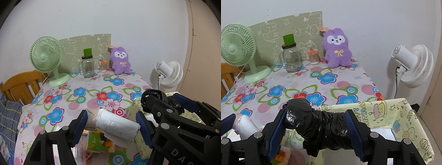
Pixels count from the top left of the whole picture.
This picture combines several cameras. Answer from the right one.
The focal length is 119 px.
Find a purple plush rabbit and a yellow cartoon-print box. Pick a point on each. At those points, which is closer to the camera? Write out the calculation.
Purple plush rabbit: at (337, 48), depth ≈ 55.1 cm
Yellow cartoon-print box: at (411, 123), depth ≈ 16.0 cm
Comparison: 16.0 < 55.1
Closer: yellow cartoon-print box
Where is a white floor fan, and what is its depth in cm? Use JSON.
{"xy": [411, 64], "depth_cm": 51.6}
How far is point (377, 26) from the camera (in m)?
0.598
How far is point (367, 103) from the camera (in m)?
0.212
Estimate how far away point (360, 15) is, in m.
0.569
